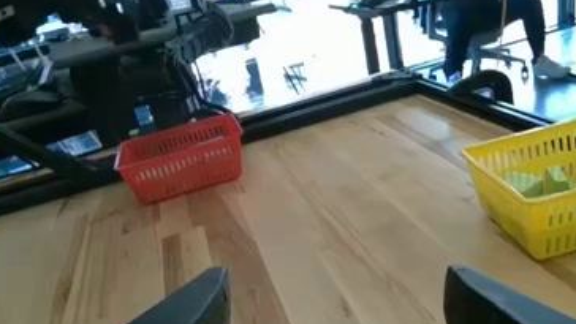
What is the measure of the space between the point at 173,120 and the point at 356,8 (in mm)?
2281

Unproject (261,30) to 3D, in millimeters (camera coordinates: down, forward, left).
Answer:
(-295, 1189, 59)

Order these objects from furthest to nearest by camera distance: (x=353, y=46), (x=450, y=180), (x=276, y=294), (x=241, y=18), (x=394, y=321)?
1. (x=353, y=46)
2. (x=241, y=18)
3. (x=450, y=180)
4. (x=276, y=294)
5. (x=394, y=321)

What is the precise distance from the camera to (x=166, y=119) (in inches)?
28.22

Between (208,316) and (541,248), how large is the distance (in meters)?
0.34

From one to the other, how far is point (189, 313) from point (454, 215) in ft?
1.32

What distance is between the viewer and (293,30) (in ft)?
11.79

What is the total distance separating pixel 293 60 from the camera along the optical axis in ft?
11.66

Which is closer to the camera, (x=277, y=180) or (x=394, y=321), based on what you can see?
(x=394, y=321)

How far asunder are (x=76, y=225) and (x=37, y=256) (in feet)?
0.21

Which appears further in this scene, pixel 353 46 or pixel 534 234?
pixel 353 46

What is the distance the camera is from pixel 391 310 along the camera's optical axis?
0.35 meters

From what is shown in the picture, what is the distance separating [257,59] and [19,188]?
9.590 ft

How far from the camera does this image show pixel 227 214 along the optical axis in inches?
21.56

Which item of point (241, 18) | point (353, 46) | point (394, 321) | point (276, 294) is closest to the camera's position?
point (394, 321)

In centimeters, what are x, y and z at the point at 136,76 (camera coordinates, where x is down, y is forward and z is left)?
(-11.1, 68.5, 19.8)

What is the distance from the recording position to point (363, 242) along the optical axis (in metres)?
0.44

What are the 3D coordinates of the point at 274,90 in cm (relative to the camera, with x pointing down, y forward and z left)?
(-48.0, 355.5, 9.0)

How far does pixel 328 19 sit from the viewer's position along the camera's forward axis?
357.8cm

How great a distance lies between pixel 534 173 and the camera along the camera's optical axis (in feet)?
1.43

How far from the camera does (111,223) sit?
0.59 m

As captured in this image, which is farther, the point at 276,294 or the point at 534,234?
the point at 276,294

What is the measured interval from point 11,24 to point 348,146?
39.9 cm
